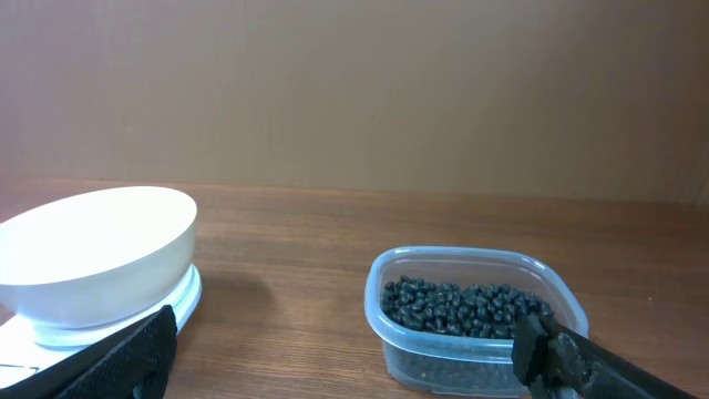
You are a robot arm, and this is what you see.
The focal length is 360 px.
(1) Which sideways direction is away from the white scale at pixel (36, 347) for the gripper, left or right?
(A) right (B) left
Solution: A
(2) Considering only horizontal position, should the bowl at pixel (96, 248) be moved right or left to be centred in the frame?
(A) right (B) left
Solution: A
(3) In the image, going from the white scale at pixel (36, 347) to the bowl at pixel (96, 248), is the direction up or down?
(A) down (B) up
Solution: B
(4) Would 10 in of travel straight ahead put the fingertips further forward than the white scale at pixel (36, 347)?
(A) No (B) Yes
Solution: B
